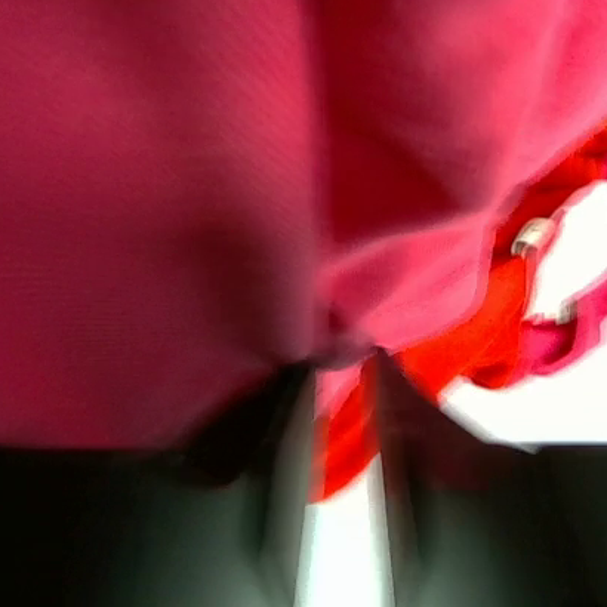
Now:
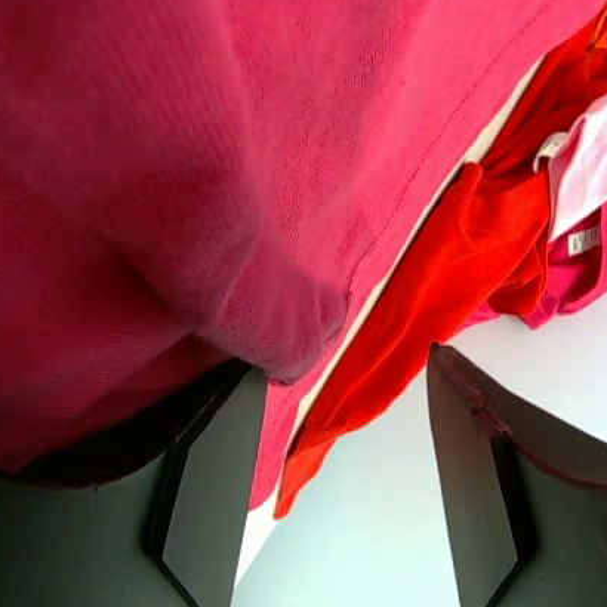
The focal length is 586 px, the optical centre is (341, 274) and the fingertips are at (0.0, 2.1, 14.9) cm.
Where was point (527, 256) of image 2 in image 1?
[501, 337]
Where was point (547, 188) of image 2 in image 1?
[523, 273]
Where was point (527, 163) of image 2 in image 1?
[506, 247]
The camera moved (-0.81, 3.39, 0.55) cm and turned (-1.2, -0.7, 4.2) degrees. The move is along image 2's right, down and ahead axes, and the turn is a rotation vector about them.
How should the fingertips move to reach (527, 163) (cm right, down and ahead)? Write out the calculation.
Same point in image 1: (506, 247)
Lens distortion: small
Without the rotation = (506, 247) rotated by (1.2, 0.7, -4.2) degrees = (511, 222)
Shift in y = 222 - 163 = 59 px
Pixels from centre = 222 - 274 = -52 px
Depth = (focal length · move down - pixels from centre · move ahead) / shift = (586 · 3.39 - (-52) · 0.55) / 59 = (1986.54 - (-28.6)) / 59 = 2015.14 / 59 = 34.2 cm
Right of the camera = (x - centre x) · depth / focal length = (527 - 341) · 34.2 / 586 = 10.9 cm
Down from the camera = (y - centre y) · depth / focal length = (163 - 274) · 34.2 / 586 = -6.5 cm
From the fingertips = (right, down, depth) - fingertips = (10.9, -6.5, 34.2) - (0.0, 2.1, 14.9) = (10.9, -8.6, 19.3) cm
Between the fingers? no
